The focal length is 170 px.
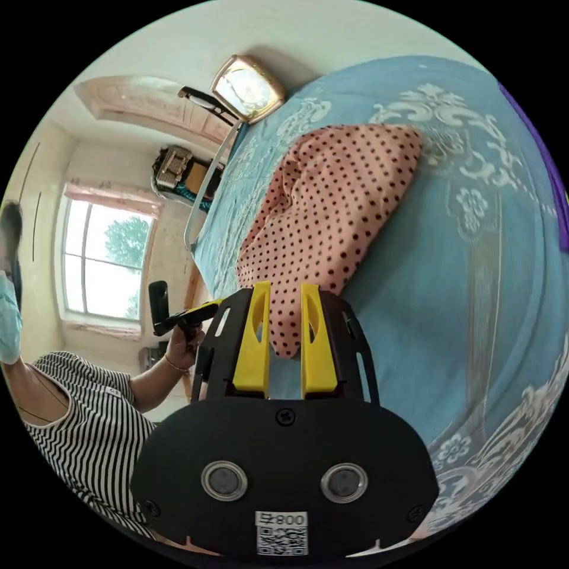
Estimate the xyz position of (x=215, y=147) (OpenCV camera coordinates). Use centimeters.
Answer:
(-102.5, -201.6, 171.2)

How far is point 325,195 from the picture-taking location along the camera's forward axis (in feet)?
0.83

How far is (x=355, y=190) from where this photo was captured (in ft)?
0.69

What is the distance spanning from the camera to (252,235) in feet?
1.37

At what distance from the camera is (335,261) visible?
0.22 meters

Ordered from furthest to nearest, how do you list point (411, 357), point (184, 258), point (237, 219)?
point (184, 258) → point (237, 219) → point (411, 357)

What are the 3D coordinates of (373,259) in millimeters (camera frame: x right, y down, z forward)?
(119, -41, 210)

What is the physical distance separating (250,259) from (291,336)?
216 mm

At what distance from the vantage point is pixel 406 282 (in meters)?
0.17

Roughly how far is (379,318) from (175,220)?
12.749 feet

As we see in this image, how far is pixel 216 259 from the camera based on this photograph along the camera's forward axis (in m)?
0.71

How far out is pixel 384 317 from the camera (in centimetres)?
18.9

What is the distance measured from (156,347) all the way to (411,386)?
545.3 centimetres

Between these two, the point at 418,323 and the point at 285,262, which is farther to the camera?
the point at 285,262

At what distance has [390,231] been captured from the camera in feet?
0.64

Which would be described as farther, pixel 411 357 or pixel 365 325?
pixel 365 325

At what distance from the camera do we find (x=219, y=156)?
876 mm

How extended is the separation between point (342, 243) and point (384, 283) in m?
0.08

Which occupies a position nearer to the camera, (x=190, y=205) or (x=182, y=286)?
(x=190, y=205)

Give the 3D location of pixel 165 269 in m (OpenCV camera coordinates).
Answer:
(-2.778, -0.446, 3.177)

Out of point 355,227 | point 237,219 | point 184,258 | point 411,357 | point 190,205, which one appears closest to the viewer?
point 411,357

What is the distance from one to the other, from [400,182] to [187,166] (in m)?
3.06

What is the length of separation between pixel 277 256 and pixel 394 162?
0.858 ft
